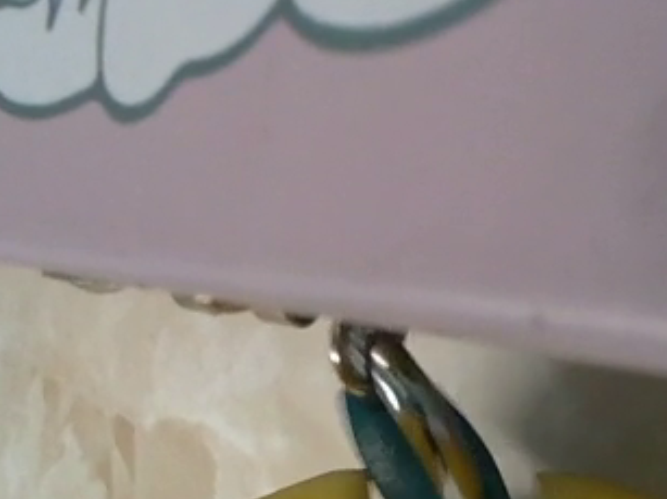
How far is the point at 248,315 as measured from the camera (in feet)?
0.533

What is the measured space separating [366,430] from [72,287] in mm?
145

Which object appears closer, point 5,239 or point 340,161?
point 340,161

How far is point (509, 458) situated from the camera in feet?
0.377

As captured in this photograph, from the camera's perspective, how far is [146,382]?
186 millimetres

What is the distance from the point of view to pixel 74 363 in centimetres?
21.1

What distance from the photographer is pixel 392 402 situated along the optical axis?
0.086 m

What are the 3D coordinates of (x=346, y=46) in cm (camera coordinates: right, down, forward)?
(0.1, -0.8, 3.4)

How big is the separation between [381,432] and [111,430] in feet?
0.396

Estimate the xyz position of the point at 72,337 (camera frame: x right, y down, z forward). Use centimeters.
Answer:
(-6.1, 2.0, 21.3)

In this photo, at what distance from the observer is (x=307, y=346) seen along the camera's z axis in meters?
0.149

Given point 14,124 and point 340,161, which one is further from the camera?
point 14,124

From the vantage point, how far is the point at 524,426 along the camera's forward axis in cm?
11.4

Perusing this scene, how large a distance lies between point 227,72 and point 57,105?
0.055 ft

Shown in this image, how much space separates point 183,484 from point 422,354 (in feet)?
0.215

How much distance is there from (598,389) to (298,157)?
3.20 inches

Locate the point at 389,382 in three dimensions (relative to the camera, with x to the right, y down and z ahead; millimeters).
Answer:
(6, 13, 86)

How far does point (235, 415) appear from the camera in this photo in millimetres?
162

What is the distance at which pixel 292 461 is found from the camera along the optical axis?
14.9 cm

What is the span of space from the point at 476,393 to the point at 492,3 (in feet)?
0.318
